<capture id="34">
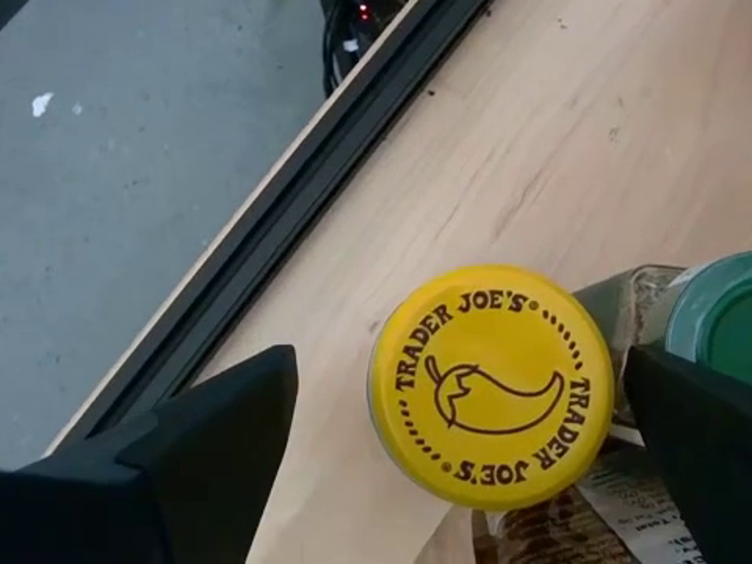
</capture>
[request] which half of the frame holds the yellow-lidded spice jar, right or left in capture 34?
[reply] Right.
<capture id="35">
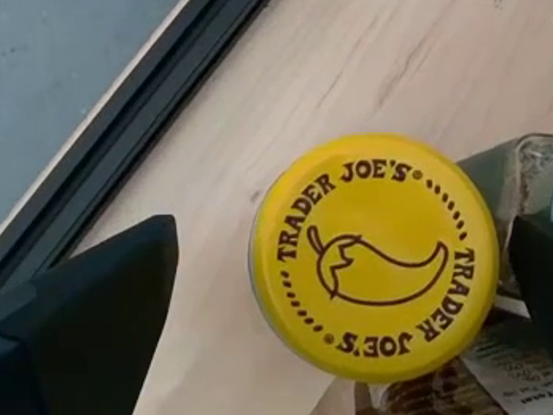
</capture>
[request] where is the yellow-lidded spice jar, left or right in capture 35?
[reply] Right.
